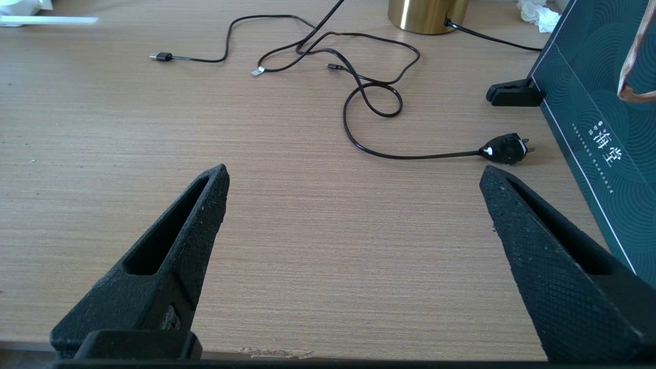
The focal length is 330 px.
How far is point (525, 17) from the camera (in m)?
0.496
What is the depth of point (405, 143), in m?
0.360
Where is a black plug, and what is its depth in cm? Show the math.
Location: (504, 150)
Endpoints: (500, 136), (512, 164)
Span in the image = √((512 − 500)² + (164 − 136)²) = 30 px
Real span ≈ 3.1 cm
Distance from the camera = focal length × real span ÷ span in the image = 330 × 3.1 ÷ 30 = 34.1 cm
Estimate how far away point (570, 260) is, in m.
0.076
